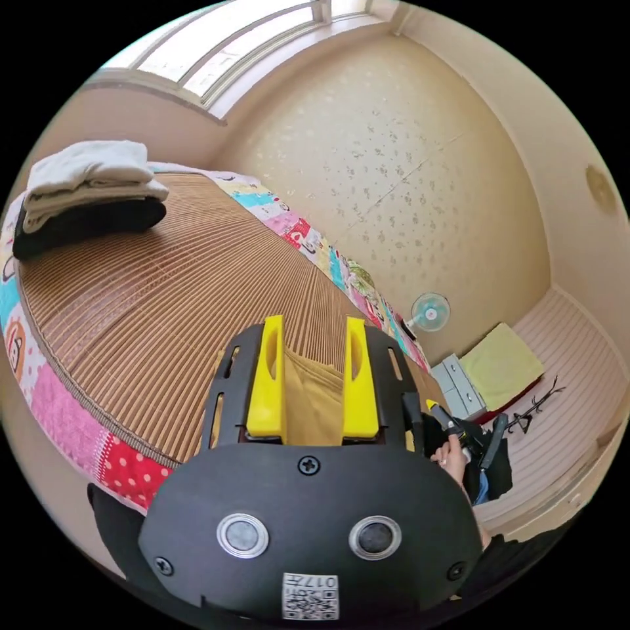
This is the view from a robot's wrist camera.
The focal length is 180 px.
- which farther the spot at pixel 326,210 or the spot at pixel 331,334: the spot at pixel 326,210
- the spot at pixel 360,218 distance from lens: 1.45 m
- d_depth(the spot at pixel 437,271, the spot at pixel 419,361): 0.34 m
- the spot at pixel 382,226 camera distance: 1.46 m
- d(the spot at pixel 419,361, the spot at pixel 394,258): 0.97 m
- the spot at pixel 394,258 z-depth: 1.62 m
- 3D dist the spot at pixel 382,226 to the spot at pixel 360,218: 0.21 m
